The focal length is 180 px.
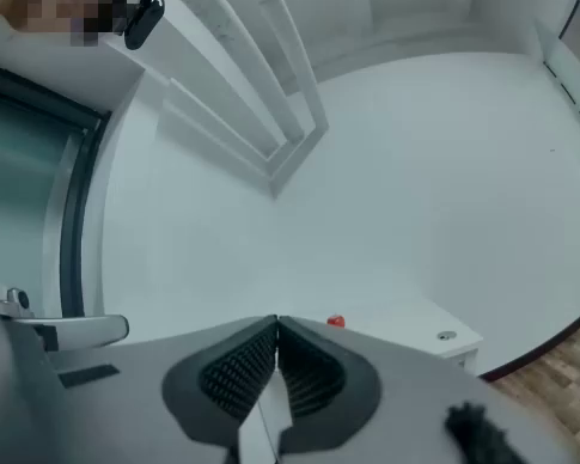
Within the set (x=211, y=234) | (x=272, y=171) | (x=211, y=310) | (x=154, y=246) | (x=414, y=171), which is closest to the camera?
(x=154, y=246)

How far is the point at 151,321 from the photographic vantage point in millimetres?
365

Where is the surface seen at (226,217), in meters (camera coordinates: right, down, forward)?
(-0.281, -0.066, 0.769)

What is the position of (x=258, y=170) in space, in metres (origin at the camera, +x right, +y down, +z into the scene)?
(-0.213, -0.426, 1.193)

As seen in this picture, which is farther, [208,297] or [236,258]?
[236,258]

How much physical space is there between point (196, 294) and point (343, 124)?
4.375ft

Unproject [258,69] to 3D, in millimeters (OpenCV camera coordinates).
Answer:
(-141, -789, 688)

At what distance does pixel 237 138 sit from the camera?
100.6cm

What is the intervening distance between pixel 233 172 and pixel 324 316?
998 mm

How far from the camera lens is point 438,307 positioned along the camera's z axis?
740mm

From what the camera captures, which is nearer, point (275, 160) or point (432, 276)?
point (432, 276)

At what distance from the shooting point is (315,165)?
1.197 m

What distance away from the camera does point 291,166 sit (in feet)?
4.161

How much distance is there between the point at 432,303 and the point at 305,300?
29.14 inches

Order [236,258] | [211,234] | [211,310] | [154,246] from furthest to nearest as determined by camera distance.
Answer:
[236,258] → [211,234] → [211,310] → [154,246]

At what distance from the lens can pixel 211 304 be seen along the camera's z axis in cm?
58.0

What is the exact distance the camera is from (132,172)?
34.9cm

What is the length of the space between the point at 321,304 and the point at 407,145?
113.8 cm

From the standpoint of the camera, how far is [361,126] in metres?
1.092

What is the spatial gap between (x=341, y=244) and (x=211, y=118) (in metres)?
1.019

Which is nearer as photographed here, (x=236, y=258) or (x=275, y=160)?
(x=236, y=258)

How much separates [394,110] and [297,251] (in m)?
1.186

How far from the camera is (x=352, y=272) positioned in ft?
3.406
